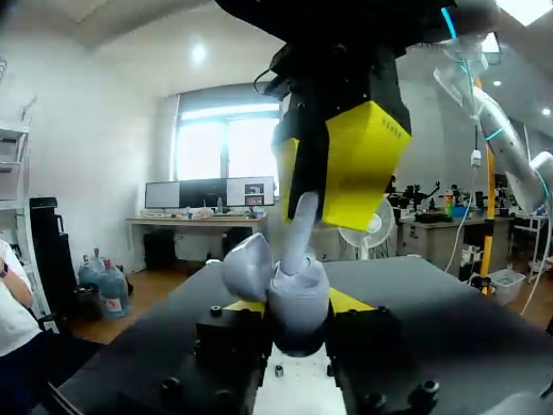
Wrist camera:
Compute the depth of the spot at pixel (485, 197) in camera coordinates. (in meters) Roughly 1.994 meters.
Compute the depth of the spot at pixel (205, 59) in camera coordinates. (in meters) Roughly 2.127 meters.
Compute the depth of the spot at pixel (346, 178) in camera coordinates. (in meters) Roughly 0.065 meters.
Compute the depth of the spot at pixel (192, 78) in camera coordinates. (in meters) Roughly 2.510 meters.
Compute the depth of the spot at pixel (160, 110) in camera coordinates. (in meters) Roughly 2.961 meters.
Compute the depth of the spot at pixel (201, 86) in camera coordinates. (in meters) Roughly 2.787 meters.
